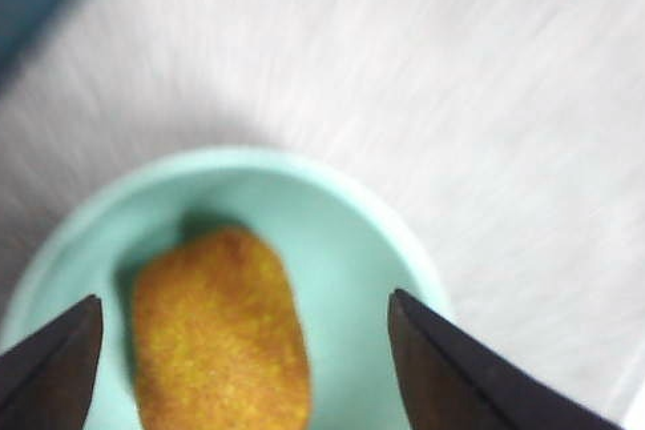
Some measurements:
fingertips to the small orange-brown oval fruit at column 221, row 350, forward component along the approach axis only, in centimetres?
3.2 centimetres.
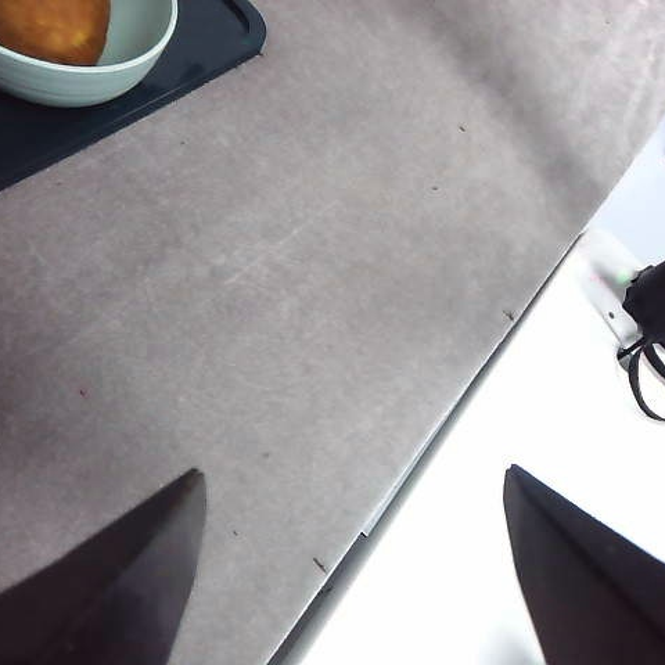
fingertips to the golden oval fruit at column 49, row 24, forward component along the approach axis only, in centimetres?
23.7 centimetres.
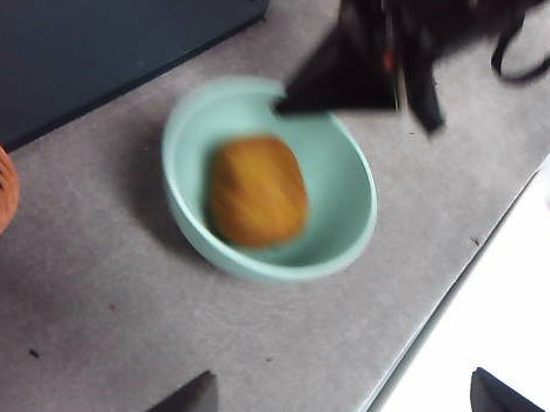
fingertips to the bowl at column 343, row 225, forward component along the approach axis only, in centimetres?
21.9 centimetres.
